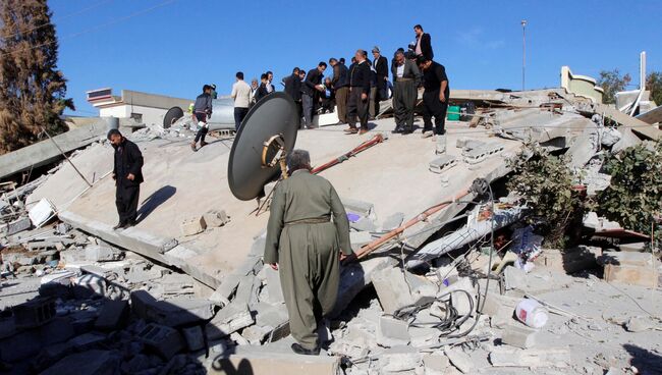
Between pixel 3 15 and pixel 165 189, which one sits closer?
pixel 165 189

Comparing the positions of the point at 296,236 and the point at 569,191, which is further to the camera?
the point at 569,191

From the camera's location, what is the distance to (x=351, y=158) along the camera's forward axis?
8.08 metres

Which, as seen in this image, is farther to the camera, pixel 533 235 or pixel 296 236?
pixel 533 235

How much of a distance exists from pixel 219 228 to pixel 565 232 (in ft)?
14.9

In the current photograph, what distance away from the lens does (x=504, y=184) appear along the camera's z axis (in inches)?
280

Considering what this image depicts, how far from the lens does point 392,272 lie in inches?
191

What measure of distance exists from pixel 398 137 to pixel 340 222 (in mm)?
4955

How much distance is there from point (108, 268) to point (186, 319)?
358cm

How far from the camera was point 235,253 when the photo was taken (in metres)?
6.00

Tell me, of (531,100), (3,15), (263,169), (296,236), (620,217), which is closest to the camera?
(296,236)

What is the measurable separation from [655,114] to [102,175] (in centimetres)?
1257

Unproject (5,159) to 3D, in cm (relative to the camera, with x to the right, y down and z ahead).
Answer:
(-953, -82, 1461)

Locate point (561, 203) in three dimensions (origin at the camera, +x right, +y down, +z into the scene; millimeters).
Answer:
(2643, 181, 5715)

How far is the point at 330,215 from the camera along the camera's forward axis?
3.99m

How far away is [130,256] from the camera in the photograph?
7.83 metres

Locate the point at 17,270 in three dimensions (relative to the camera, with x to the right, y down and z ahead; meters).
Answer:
(-4.84, 1.28, 7.71)

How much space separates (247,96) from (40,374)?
7986mm

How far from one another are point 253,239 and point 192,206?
7.95ft

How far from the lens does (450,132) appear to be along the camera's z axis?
8.55 metres

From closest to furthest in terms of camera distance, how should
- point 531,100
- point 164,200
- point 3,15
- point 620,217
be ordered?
point 620,217
point 164,200
point 531,100
point 3,15

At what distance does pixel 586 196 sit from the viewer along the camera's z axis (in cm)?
605

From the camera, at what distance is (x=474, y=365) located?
12.4 ft
